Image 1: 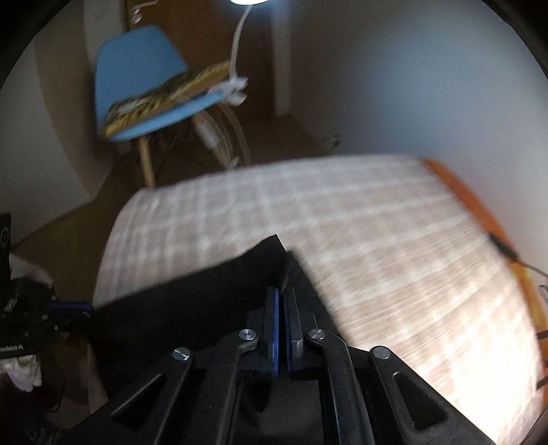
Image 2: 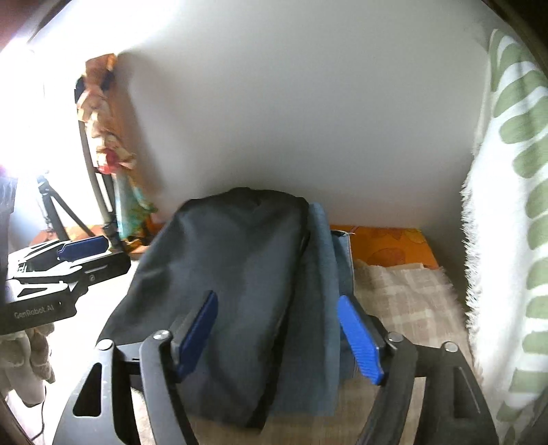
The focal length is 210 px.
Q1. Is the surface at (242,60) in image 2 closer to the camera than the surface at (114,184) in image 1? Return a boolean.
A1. True

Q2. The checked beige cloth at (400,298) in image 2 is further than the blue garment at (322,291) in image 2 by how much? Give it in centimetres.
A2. 4.5 centimetres

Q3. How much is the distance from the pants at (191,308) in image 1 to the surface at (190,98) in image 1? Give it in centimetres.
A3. 53.8 centimetres

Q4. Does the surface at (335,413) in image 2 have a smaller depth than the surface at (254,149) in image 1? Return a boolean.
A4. True

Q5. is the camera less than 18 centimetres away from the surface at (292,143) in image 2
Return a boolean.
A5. False

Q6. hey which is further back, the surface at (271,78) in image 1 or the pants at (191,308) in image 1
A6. The surface at (271,78) in image 1

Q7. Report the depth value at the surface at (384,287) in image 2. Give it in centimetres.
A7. 25.5 centimetres

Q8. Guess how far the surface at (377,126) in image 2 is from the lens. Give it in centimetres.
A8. 19.6 centimetres

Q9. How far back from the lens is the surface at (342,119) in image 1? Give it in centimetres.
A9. 69.1 centimetres

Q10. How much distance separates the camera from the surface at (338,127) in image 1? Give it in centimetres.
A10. 74.7 centimetres

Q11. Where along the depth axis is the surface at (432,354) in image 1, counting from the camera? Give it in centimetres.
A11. 13.8 centimetres

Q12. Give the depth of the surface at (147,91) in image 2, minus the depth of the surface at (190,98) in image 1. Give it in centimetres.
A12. -27.7 centimetres

